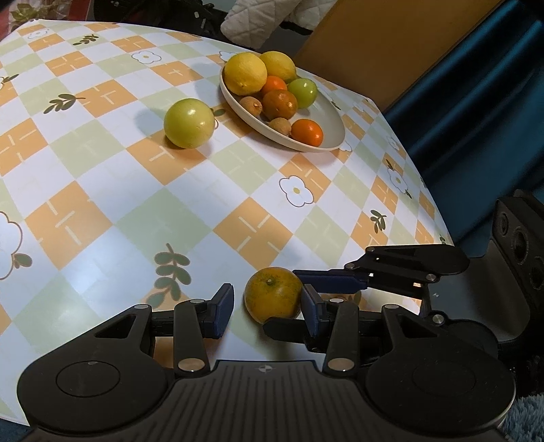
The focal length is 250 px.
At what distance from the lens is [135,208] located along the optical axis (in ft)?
0.59

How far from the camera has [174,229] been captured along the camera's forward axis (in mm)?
189

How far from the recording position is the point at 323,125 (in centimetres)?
36.3

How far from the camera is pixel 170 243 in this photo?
182 mm

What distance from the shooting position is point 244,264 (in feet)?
0.67

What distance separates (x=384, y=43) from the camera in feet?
1.60

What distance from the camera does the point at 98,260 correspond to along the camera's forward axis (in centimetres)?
14.9

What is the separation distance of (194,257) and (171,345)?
2.68 inches

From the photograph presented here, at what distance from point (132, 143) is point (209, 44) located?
0.971ft

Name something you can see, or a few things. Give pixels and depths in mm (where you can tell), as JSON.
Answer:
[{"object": "yellow-green fruit", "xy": [189, 122], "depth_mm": 196}, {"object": "greenish-orange mandarin", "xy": [272, 295], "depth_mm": 163}, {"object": "beige plate", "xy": [328, 135]}, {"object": "quilted cloth", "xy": [258, 20], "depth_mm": 594}]

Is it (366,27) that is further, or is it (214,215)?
(366,27)

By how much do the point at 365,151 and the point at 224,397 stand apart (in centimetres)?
44.1

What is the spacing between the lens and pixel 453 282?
0.450ft

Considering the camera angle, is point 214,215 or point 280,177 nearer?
point 214,215

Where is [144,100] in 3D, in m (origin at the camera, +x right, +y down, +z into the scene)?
(-0.132, -0.142, 0.230)

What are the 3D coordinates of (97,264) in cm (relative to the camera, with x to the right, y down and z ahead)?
(-11.7, 2.4, 14.8)

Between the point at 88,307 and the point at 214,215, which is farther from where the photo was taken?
the point at 214,215

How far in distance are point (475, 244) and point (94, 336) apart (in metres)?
0.64
